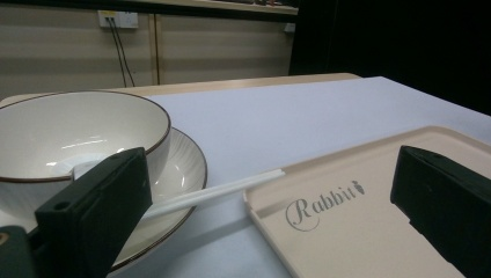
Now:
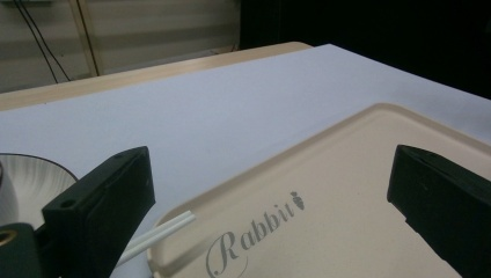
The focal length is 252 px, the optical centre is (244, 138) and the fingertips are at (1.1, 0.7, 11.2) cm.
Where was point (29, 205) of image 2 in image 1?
[169, 161]
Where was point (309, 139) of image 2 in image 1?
[367, 144]
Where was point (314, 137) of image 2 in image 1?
[371, 143]
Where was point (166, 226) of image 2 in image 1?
[264, 174]
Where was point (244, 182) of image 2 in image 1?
[313, 167]
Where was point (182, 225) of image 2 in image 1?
[274, 178]
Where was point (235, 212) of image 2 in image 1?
[306, 187]
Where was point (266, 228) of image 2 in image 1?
[333, 202]
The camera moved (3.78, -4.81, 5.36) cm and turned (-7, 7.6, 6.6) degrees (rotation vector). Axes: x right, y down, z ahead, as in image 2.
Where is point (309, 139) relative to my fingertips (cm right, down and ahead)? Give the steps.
Same point in image 1: (367, 144)
Lens distortion: small
Without the rotation = (367, 144) rotated by (7, -7.6, -6.6) degrees = (327, 102)
Shift in y = 102 − 139 = -37 px
Pixels from centre = 102 − 138 = -36 px
Depth = (focal length × move down − pixels from centre × move ahead) ÷ shift = (252 × (-4.81) − (-36) × 5.36) ÷ (-37) = (-1212.12 − (-192.96)) ÷ (-37) = -1019.16 ÷ (-37) = 27.5 cm
Right of the camera = (x − centre x) × depth ÷ focal length = (309 − 244) × 27.5 ÷ 252 = 7.1 cm
Down from the camera = (y − centre y) × depth ÷ focal length = (139 − 138) × 27.5 ÷ 252 = 0.1 cm
Offset = (right, down, depth) − fingertips = (7.1, 0.1, 27.5) − (1.1, 0.7, 11.2) = (6.0, -0.6, 16.3) cm
Would the fingertips close on that exact spot? no
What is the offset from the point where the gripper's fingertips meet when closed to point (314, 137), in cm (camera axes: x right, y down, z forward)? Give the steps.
Same point in image 1: (371, 143)
Lens distortion: small
Without the rotation = (371, 143) rotated by (7, -7.6, -6.6) degrees = (330, 101)
Shift in y = 101 − 137 = -36 px
Pixels from centre = 101 − 138 = -37 px
Depth = (focal length × move down − pixels from centre × move ahead) ÷ shift = (252 × (-4.81) − (-37) × 5.36) ÷ (-36) = (-1212.12 − (-198.32)) ÷ (-36) = -1013.8 ÷ (-36) = 28.2 cm
Right of the camera = (x − centre x) × depth ÷ focal length = (314 − 244) × 28.2 ÷ 252 = 7.8 cm
Down from the camera = (y − centre y) × depth ÷ focal length = (137 − 138) × 28.2 ÷ 252 = -0.1 cm
Offset = (right, down, depth) − fingertips = (7.8, -0.1, 28.2) − (1.1, 0.7, 11.2) = (6.7, -0.8, 17.0) cm
Would the fingertips close on that exact spot? no
